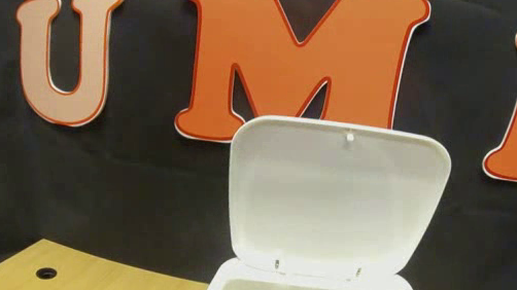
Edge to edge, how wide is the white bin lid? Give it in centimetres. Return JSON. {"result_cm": 19}
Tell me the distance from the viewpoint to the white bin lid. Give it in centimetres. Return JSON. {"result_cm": 28}
